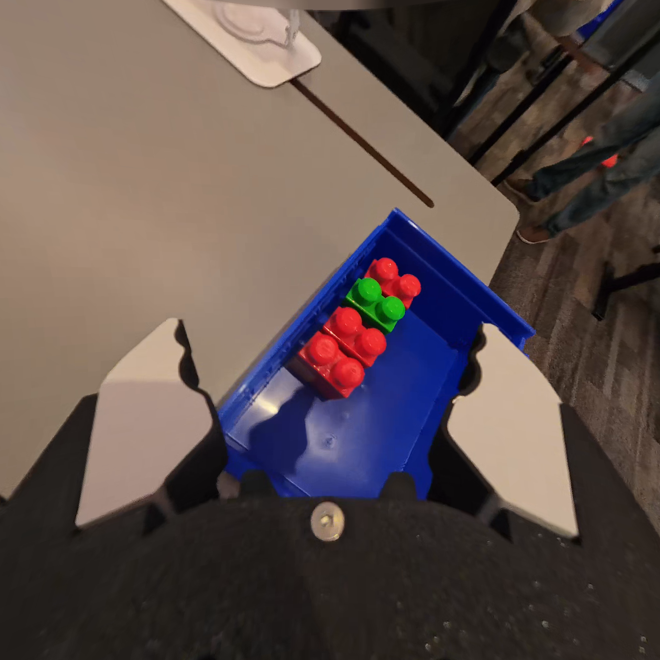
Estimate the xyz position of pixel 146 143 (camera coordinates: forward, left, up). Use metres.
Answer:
(0.335, 0.222, 0.225)

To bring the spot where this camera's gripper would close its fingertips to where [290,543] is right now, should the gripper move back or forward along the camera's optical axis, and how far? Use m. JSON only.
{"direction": "back", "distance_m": 0.097}

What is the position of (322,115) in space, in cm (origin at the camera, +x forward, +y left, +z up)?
(45.0, 1.2, 34.8)

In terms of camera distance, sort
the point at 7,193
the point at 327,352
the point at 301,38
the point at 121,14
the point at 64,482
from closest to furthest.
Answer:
the point at 64,482, the point at 327,352, the point at 7,193, the point at 121,14, the point at 301,38

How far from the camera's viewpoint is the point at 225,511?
50mm

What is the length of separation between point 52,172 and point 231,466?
35.6 cm

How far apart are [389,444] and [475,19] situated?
1116 mm

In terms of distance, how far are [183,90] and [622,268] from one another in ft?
9.74

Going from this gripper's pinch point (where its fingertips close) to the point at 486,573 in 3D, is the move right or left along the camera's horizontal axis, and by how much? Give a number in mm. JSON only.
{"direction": "right", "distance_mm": 25}

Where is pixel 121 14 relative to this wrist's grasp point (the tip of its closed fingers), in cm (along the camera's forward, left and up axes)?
(23.4, 28.4, 42.0)

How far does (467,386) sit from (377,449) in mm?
254

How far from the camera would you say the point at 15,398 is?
23.1 centimetres

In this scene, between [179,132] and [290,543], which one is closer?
[290,543]

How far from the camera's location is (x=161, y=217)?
12.43 inches

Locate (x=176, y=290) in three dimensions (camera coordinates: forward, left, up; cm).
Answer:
(29.8, 16.6, 4.2)

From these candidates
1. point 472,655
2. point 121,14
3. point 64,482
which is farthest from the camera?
point 121,14

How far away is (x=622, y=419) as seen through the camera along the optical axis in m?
1.58

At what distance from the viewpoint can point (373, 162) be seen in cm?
45.9

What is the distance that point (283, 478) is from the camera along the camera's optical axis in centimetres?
27.6

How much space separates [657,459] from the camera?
5.176 ft

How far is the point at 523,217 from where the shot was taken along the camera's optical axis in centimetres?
187.3

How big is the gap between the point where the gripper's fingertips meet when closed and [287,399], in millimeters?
184

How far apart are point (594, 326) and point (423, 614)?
2.40 metres

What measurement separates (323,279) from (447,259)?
149mm

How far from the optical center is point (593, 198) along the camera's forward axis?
151.3 cm

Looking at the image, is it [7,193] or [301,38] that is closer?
[7,193]

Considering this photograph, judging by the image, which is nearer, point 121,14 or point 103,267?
point 103,267
